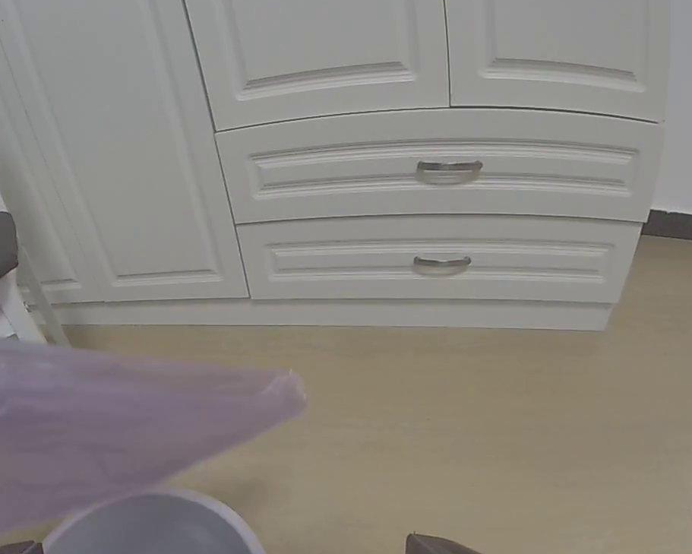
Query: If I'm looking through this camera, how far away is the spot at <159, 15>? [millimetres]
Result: 565 mm or so.
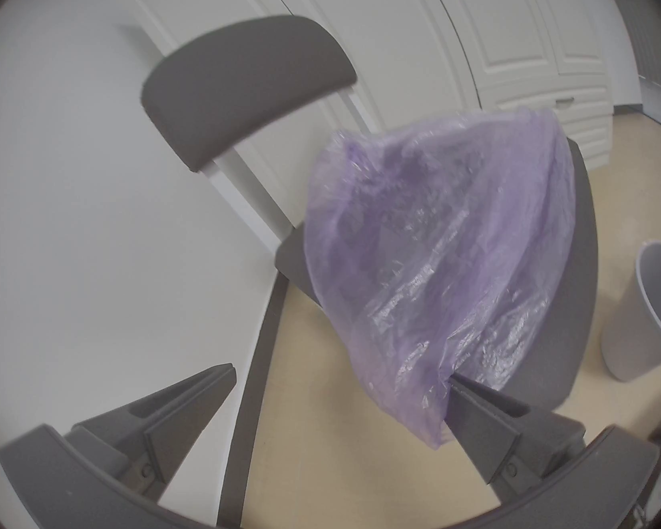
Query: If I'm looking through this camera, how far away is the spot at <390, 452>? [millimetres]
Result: 367 mm or so.
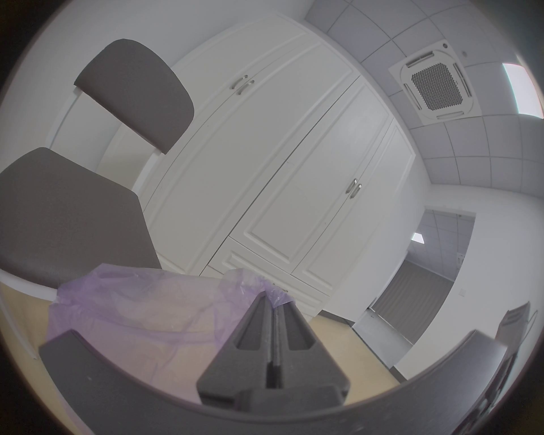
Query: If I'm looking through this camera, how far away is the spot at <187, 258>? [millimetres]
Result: 639 mm or so.
